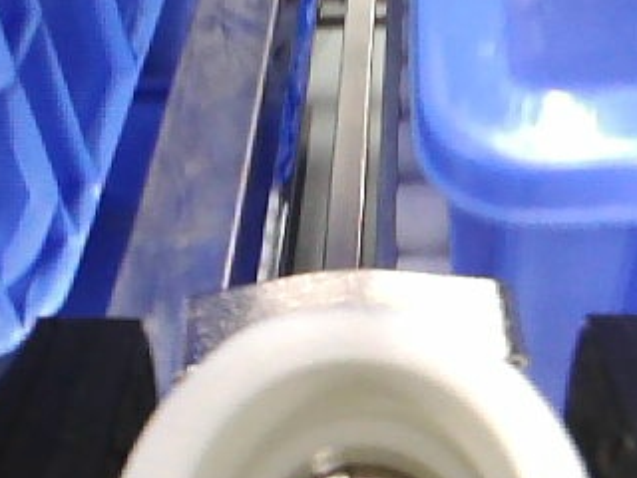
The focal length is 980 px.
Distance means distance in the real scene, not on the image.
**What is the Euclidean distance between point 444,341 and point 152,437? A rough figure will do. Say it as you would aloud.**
three centimetres

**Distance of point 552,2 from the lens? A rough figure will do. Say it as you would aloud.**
forty-two centimetres

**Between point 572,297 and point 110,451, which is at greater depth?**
point 572,297

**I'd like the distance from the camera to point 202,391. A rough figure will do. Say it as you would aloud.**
nine centimetres

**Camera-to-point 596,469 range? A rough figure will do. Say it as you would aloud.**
ten centimetres

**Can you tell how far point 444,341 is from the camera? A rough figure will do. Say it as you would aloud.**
ten centimetres

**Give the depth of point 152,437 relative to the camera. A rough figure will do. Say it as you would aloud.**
nine centimetres

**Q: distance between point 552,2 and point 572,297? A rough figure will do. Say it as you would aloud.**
twenty-five centimetres

